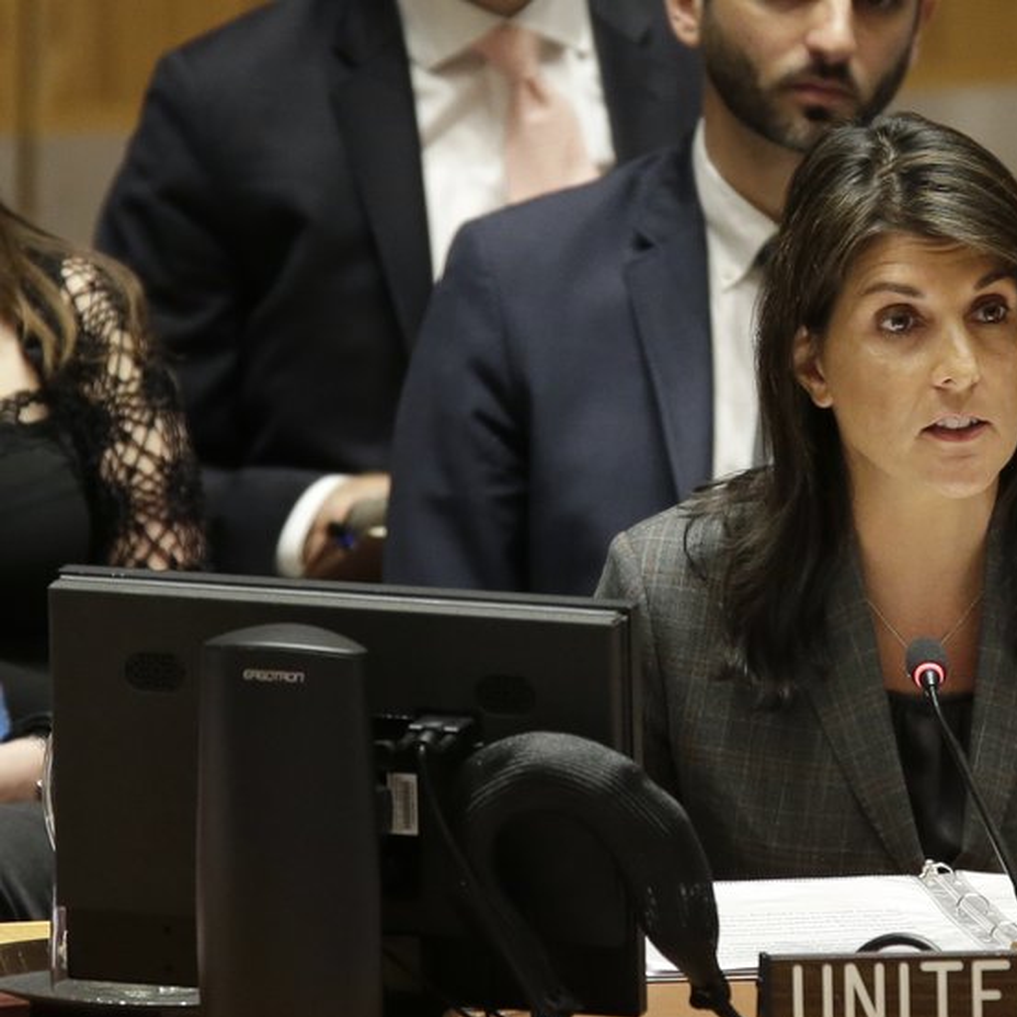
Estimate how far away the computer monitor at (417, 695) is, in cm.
876.8
